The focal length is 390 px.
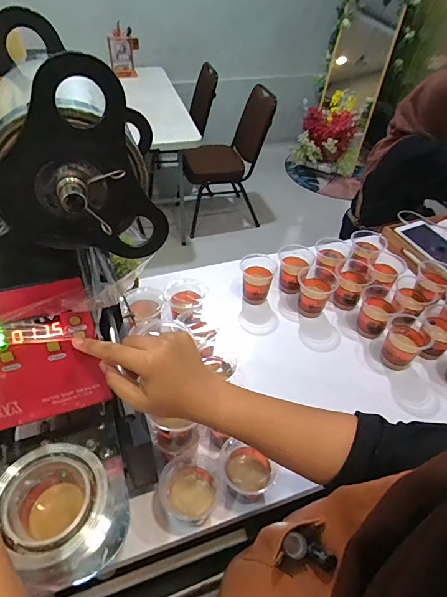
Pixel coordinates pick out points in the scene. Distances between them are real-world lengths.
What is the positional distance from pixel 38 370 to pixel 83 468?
14.0cm

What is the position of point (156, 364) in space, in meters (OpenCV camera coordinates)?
(-0.068, 0.066, 0.392)

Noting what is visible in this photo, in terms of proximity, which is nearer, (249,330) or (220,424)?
(220,424)

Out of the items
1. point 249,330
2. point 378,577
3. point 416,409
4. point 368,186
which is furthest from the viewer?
point 368,186

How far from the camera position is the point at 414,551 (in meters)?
0.172

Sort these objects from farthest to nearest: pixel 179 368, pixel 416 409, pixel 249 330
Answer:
pixel 249 330
pixel 416 409
pixel 179 368

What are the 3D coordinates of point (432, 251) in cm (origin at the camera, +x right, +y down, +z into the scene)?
(56.8, -12.8, 105.5)

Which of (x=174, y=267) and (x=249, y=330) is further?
(x=174, y=267)

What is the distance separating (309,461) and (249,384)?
0.407m

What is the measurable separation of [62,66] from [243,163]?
219.5cm

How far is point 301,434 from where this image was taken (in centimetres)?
42.4

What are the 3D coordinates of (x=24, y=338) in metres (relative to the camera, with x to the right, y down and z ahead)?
(-0.203, 0.040, 0.395)

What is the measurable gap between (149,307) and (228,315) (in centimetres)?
21.5

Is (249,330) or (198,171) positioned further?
(198,171)

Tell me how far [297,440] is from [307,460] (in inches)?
0.93

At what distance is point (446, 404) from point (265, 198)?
2.001 m

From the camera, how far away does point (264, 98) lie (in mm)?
2099

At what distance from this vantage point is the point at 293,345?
0.874 m

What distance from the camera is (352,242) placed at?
1.002m

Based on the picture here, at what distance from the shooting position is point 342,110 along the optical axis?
2602 millimetres

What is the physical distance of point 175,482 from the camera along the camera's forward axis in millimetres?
569

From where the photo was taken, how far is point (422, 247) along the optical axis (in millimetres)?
1063

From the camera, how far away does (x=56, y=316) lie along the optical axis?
400mm
